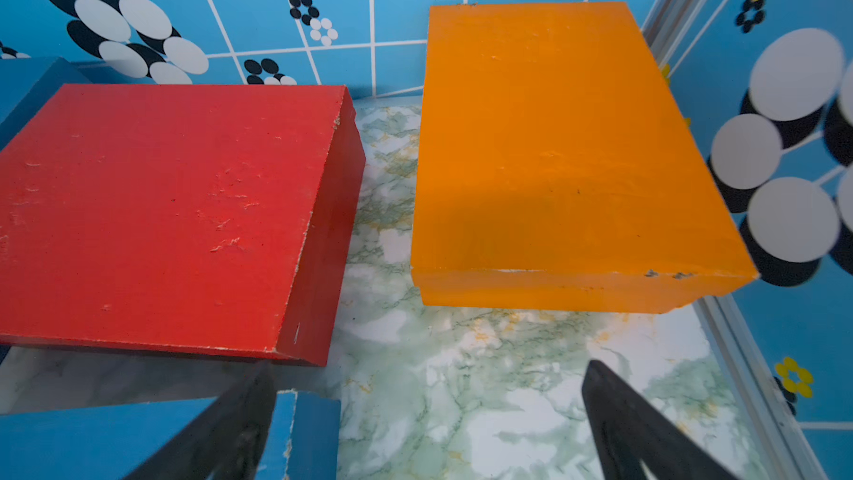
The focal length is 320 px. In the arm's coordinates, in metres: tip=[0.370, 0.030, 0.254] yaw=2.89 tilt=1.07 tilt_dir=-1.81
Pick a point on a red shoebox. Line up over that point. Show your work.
Red shoebox: at (152, 225)
Spot straight below the gripper: (427, 417)
Gap right in the picture: about -0.228 m
Gap up in the picture: about 0.118 m
Picture right, in the arm's axes = (cos(yaw), sin(yaw)) = (cos(2.89), sin(2.89)) = (-0.969, 0.249)
Picture up, in the arm's axes = (-sin(yaw), cos(yaw)) = (-0.249, -0.969)
Move = gap right * picture right + gap up * picture up = -0.228 * (-0.969, 0.249) + 0.118 * (-0.249, -0.969) = (0.192, -0.171) m
Goal = tip + move = (0.370, 0.030) + (0.192, -0.171) = (0.562, -0.141) m
Distance to move = sqrt(0.192^2 + (-0.171)^2) = 0.257 m
Lined up to begin with (within 0.02 m)? 0.257 >= 0.02, so no
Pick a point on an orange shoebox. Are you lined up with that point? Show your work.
Orange shoebox: at (571, 213)
Spot straight below the gripper: (427, 417)
Gap right in the picture: about 0.116 m
Gap up in the picture: about 0.126 m
Picture right, in the arm's axes = (cos(yaw), sin(yaw)) = (cos(2.89), sin(2.89)) = (-0.969, 0.249)
Picture up, in the arm's axes = (-sin(yaw), cos(yaw)) = (-0.249, -0.969)
Move = gap right * picture right + gap up * picture up = 0.116 * (-0.969, 0.249) + 0.126 * (-0.249, -0.969) = (-0.144, -0.093) m
Goal = tip + move = (0.370, 0.030) + (-0.144, -0.093) = (0.226, -0.063) m
Distance to move = sqrt((-0.144)^2 + (-0.093)^2) = 0.171 m
Lined up (within 0.02 m)? 0.171 >= 0.02, so no
